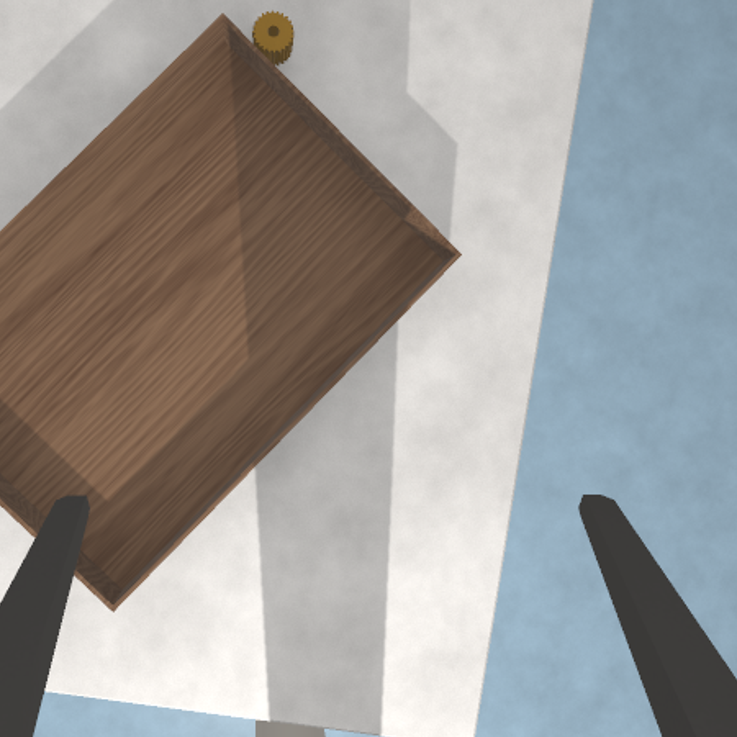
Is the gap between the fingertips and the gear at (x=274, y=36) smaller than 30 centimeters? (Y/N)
N
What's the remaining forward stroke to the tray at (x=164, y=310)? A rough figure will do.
about 29 centimeters
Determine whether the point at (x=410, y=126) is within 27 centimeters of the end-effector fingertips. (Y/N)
N
